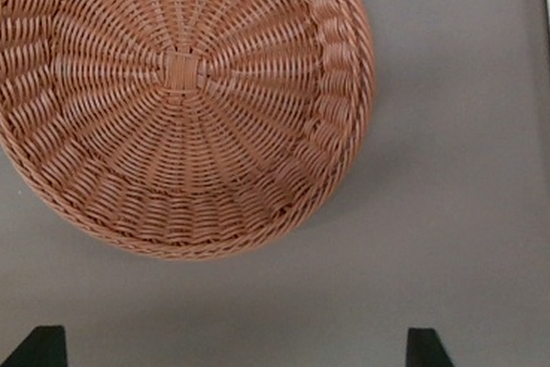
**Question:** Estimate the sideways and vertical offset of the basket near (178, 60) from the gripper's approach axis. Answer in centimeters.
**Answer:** left 7.0 centimeters and up 7.4 centimeters

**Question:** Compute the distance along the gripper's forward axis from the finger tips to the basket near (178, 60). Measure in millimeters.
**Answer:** approx. 310 millimeters

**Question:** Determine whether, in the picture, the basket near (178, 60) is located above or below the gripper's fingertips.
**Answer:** above

